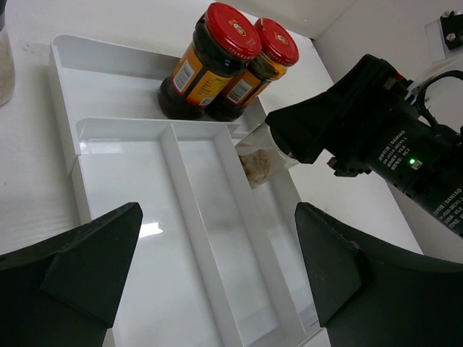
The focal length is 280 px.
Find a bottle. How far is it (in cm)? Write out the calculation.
Location: (262, 159)
Opposite edges: (250, 132), (274, 174)
Span in pixels = √((274 − 250)² + (174 − 132)²) = 48 px
Actual span ≈ 6.0 cm
Distance = focal length × actual span / span in pixels = 280 × 6.0 / 48 = 35.0 cm
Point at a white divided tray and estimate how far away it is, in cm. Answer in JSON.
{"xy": [218, 277], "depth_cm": 27.3}
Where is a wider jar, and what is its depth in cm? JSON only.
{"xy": [226, 43], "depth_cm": 26.3}
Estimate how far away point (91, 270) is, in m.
0.10
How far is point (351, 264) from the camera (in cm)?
8.3
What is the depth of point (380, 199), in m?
0.61
